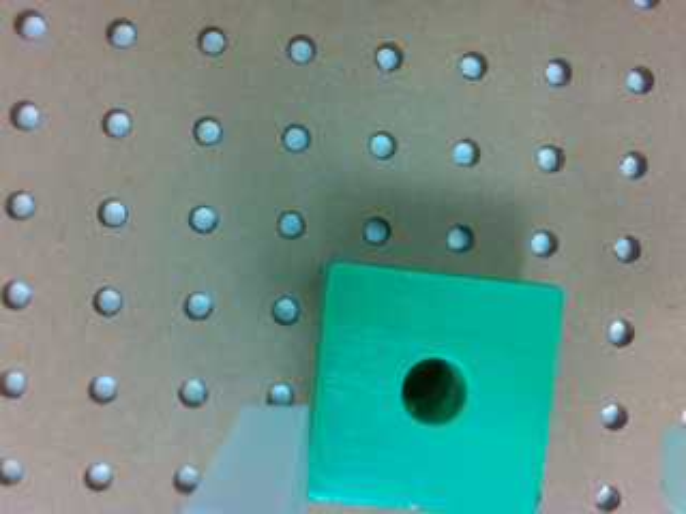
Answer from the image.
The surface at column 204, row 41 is 0 millimetres above the table.
